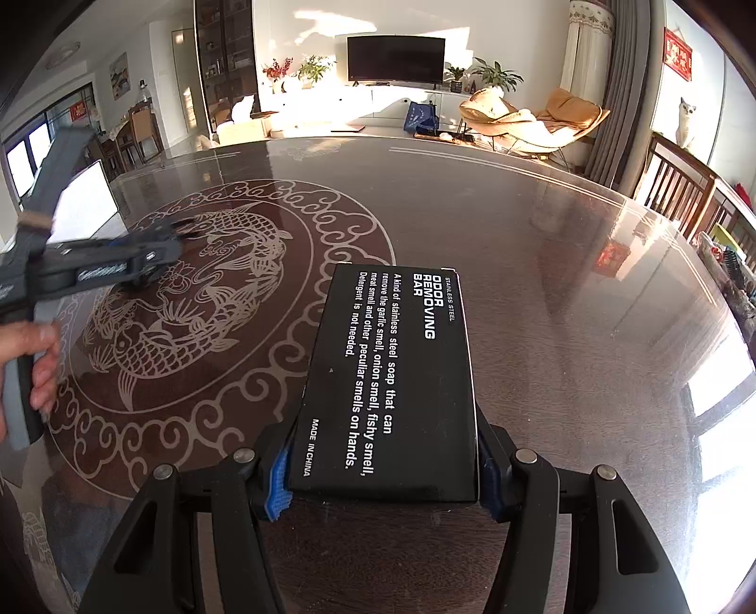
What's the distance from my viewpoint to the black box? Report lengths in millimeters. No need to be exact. 92 millimeters
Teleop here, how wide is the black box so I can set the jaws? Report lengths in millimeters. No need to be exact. 58 millimeters
